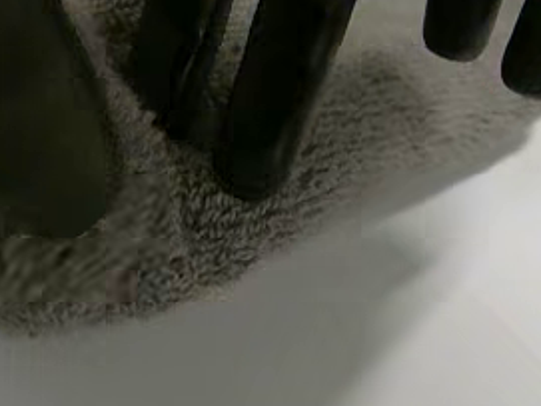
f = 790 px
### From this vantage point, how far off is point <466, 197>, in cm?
34 cm

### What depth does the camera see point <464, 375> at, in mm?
287 mm

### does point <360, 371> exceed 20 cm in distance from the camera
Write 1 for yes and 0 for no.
1

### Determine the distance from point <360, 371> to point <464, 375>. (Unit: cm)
4 cm

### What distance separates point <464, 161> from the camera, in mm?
353 mm

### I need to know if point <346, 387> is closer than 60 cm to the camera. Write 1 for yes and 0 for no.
1

